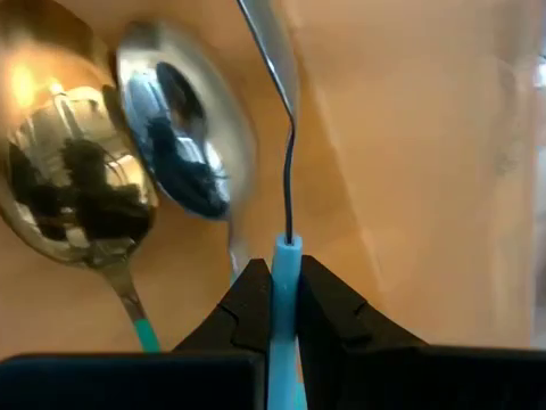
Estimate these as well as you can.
How far does point (x=439, y=152) lie from the point of view of this shot? Answer in a sentence.
Point (x=439, y=152) appears at a camera distance of 16.6 cm.

Point (x=29, y=37) and point (x=147, y=327): which is further from the camera? Answer in a sentence.
Comparing point (x=29, y=37) with point (x=147, y=327), the object at greater depth is point (x=147, y=327).

Estimate depth: point (x=334, y=237). Answer in a sentence.
Point (x=334, y=237) has a depth from the camera of 15.9 cm.

Say the depth of point (x=236, y=165). Answer in a sentence.
Relative to the camera, point (x=236, y=165) sits at a depth of 10.1 cm.

Is point (x=123, y=39) nearer than 20 cm to the camera or not?
Yes.

